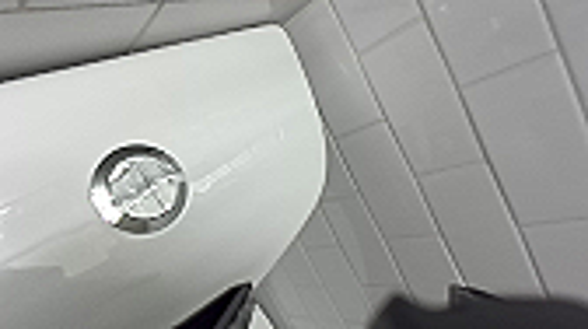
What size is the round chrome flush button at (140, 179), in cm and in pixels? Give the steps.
Actual span: about 5.9 cm
Opposite edges: (140, 145), (140, 232)
Span in the image = 232 - 145 = 87 px
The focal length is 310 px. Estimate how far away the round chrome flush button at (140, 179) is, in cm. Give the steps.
Distance = focal length * actual span / span in the image = 310 * 5.9 / 87 = 21.0 cm
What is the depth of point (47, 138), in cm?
18.3
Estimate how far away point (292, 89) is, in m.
0.332
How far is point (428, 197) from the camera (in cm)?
36.6
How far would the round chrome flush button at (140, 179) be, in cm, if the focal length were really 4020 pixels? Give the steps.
Distance = focal length * actual span / span in the image = 4020 * 5.9 / 87 = 272.6 cm
